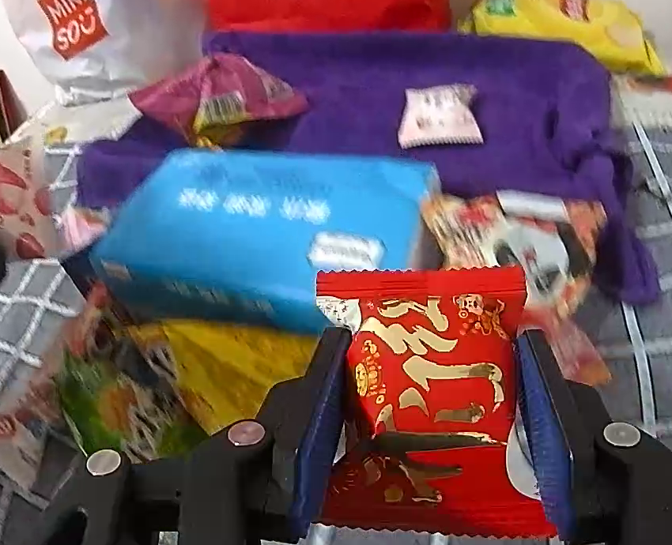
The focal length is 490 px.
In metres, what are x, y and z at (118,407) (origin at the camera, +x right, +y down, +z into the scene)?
(-0.088, 0.055, 0.177)

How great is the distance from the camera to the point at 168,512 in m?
0.075

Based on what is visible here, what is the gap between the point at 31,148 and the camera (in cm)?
18.6

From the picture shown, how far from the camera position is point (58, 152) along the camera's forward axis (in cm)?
39.9

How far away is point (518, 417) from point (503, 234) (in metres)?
0.093

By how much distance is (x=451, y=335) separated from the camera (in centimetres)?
10.8

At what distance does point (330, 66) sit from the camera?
407mm

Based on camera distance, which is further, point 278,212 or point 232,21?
point 232,21

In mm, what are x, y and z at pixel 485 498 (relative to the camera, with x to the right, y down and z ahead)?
(30, 51, 95)

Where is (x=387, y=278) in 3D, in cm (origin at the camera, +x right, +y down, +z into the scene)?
(1.3, 0.2, 12.4)

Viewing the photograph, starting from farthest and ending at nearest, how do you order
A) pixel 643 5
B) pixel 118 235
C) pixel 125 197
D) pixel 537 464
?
pixel 643 5, pixel 125 197, pixel 118 235, pixel 537 464

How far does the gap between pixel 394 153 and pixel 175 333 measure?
0.636 ft

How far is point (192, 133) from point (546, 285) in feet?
0.909

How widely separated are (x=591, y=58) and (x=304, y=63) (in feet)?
0.825

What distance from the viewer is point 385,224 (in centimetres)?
19.1

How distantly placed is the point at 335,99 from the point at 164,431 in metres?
0.286

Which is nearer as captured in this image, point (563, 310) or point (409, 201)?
point (563, 310)

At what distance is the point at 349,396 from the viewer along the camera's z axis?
10.7cm

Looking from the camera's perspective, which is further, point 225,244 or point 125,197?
point 125,197

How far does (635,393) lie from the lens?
6.85 inches

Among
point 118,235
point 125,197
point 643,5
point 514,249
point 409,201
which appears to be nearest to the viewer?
point 514,249

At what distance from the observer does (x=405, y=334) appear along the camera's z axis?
0.110 meters

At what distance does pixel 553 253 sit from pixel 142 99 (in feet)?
0.980
